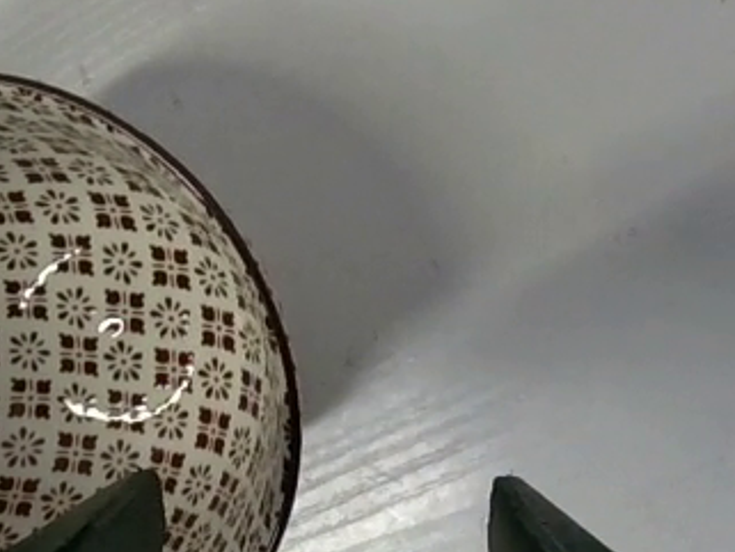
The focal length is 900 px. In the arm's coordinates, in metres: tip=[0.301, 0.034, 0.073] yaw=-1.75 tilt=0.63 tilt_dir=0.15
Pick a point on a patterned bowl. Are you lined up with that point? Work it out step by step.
Patterned bowl: at (1, 310)
Spot straight below the gripper: (397, 387)
Offset right in the picture ≈ -0.091 m
Offset up in the picture ≈ 0.017 m
Picture right, in the arm's axes = (cos(yaw), sin(yaw)) = (cos(-1.75), sin(-1.75)) = (-0.178, -0.984)
Picture up, in the arm's axes = (-sin(yaw), cos(yaw)) = (0.984, -0.178)
Move = offset right × picture right + offset up × picture up = -0.091 × (-0.178, -0.984) + 0.017 × (0.984, -0.178) = (0.033, 0.087) m
Goal = tip + move = (0.301, 0.034) + (0.033, 0.087) = (0.334, 0.121) m
Length of the move = √(0.033² + 0.087²) = 0.093 m
Lined up (within 0.02 m)? 0.093 ≥ 0.02, so no
